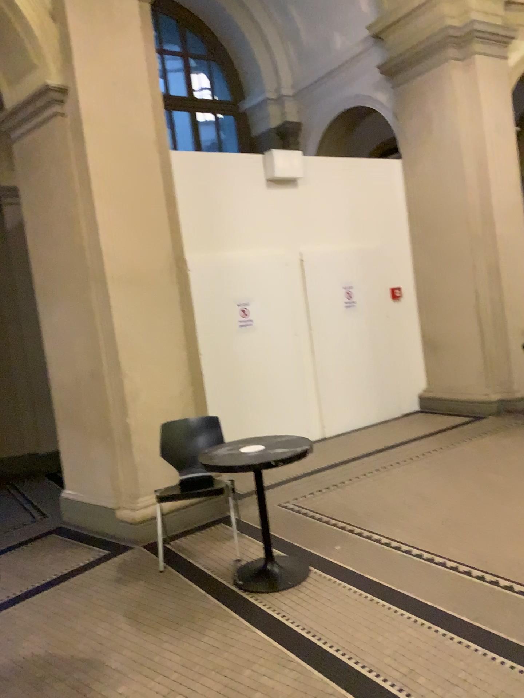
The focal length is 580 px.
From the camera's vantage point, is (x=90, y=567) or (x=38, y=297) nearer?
(x=90, y=567)

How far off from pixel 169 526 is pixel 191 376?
1.09 metres

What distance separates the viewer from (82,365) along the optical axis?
433 centimetres

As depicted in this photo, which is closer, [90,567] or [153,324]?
[90,567]

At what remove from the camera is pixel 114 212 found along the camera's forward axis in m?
4.11

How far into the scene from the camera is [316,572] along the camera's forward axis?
10.5 feet

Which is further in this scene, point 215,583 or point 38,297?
point 38,297

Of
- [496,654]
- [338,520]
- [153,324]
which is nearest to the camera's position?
[496,654]

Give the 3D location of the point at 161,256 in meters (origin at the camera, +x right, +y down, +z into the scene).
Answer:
(-0.73, -0.62, 4.26)

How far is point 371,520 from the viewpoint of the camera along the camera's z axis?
3.86m

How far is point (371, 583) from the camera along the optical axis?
9.88ft

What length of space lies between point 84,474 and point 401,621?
2714mm

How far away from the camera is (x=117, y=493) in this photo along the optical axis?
4203 mm

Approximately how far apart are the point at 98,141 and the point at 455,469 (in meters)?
3.70

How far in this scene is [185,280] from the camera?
4.54 metres

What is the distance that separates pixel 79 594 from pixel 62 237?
8.08 feet

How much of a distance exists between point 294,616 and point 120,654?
2.73 ft

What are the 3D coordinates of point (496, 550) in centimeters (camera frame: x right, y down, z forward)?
(130, 116, 320)

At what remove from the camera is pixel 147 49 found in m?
4.25

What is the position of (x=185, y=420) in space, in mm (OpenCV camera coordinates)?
(-536, 561, 4141)

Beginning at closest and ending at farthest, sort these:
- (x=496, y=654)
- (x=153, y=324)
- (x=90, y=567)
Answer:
(x=496, y=654)
(x=90, y=567)
(x=153, y=324)

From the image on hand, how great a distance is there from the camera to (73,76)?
156 inches

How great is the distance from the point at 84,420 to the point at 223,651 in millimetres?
2283
